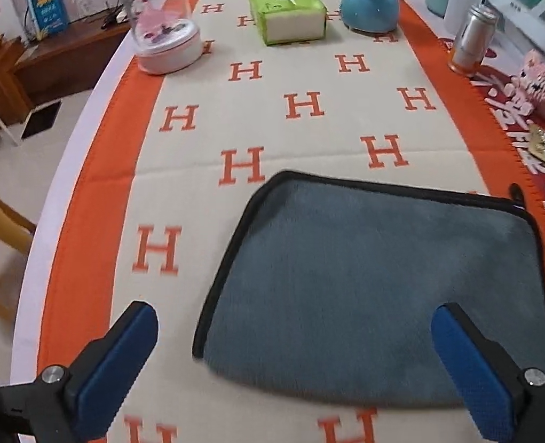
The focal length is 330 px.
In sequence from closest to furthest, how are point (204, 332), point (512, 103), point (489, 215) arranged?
point (204, 332), point (489, 215), point (512, 103)

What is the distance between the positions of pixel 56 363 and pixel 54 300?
0.204 feet

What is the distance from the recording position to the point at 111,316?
0.250m

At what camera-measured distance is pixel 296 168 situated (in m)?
0.319

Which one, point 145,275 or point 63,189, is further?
point 63,189

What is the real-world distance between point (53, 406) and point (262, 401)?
7.26 inches

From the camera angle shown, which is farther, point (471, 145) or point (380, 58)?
point (380, 58)

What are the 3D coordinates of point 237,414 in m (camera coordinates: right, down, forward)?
(-0.027, 0.140, 0.208)

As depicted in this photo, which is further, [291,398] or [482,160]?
[482,160]

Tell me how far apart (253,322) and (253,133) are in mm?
209

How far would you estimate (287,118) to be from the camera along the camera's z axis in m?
0.357

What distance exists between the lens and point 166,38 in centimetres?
40.1

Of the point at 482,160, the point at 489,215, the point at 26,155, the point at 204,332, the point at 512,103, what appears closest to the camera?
the point at 204,332

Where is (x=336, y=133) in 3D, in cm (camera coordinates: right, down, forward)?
(6.8, -9.5, 34.1)

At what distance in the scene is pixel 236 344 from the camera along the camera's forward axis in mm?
208

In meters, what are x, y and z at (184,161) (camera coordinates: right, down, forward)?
(-0.092, -0.062, 0.333)

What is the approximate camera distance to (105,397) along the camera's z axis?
0.073 meters

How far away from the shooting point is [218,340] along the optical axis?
20.8 cm

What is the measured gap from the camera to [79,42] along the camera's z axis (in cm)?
139.7

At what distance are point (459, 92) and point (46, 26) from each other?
2.318 meters

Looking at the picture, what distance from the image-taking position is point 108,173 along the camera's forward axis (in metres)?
0.333

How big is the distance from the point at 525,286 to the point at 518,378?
0.227 meters

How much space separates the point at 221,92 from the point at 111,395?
14.94 inches
